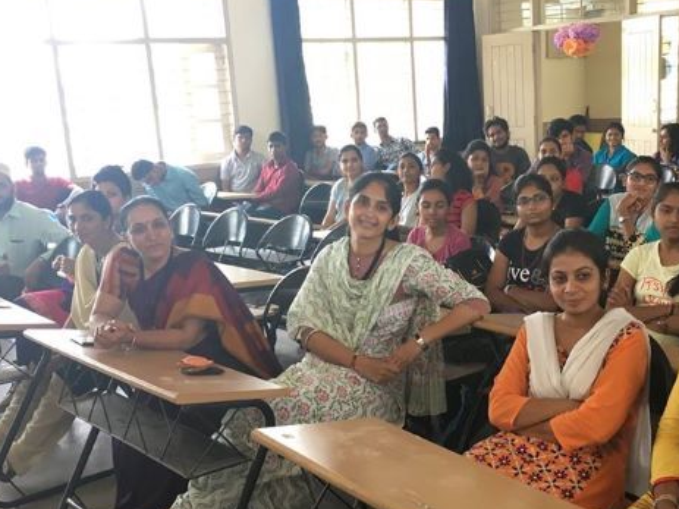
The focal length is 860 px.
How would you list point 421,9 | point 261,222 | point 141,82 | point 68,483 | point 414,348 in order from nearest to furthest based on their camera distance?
point 414,348 < point 68,483 < point 261,222 < point 141,82 < point 421,9

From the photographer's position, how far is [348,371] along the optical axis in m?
2.71

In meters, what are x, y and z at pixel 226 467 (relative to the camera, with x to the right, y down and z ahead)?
(-0.33, 0.62, 2.49)

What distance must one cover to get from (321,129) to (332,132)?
90 cm

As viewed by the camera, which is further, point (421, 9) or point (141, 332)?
point (421, 9)

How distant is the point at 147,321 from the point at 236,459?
2.19 feet

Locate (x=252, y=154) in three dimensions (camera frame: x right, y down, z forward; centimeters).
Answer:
(-85, -99, 870)

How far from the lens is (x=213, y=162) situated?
9227 millimetres

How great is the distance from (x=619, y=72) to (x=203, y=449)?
34.7 feet

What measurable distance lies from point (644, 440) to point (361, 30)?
870 centimetres

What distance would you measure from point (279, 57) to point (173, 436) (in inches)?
281

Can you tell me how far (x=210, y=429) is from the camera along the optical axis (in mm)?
2759

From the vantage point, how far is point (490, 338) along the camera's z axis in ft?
10.1

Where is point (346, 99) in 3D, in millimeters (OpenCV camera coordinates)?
(93, -1801, 10131)

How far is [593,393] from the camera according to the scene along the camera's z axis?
1.98 metres

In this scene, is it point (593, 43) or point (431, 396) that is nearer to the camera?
point (431, 396)

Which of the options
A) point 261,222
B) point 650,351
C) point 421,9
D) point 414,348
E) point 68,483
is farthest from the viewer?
point 421,9

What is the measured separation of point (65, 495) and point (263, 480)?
0.96 metres

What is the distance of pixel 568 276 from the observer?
6.96 feet

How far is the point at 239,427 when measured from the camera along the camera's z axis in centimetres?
272

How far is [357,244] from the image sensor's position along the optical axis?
282 centimetres

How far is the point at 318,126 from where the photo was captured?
922 cm

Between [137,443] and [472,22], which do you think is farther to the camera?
[472,22]
